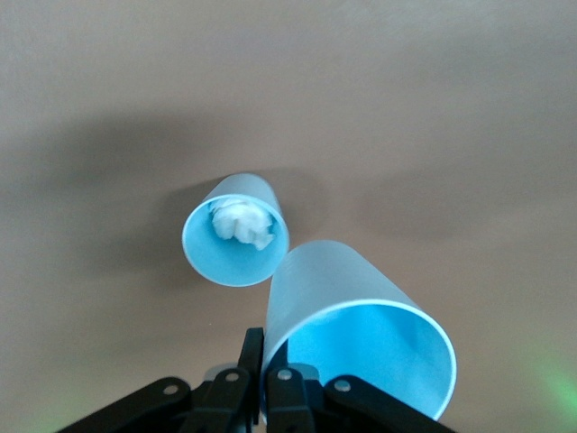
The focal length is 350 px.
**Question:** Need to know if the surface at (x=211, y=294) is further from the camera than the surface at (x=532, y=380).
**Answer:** no

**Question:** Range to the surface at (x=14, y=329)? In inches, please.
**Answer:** about 15 inches

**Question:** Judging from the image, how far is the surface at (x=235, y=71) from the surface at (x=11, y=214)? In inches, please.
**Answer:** about 10 inches

